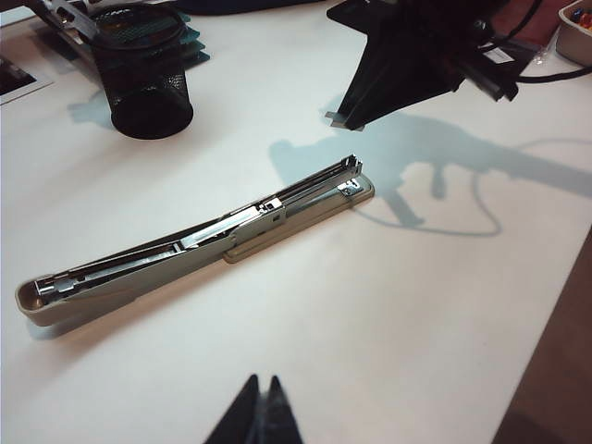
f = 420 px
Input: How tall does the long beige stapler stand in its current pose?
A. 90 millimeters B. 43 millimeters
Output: B. 43 millimeters
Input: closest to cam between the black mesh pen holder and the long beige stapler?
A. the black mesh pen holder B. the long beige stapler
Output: B. the long beige stapler
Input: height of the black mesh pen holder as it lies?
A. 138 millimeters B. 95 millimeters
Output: B. 95 millimeters
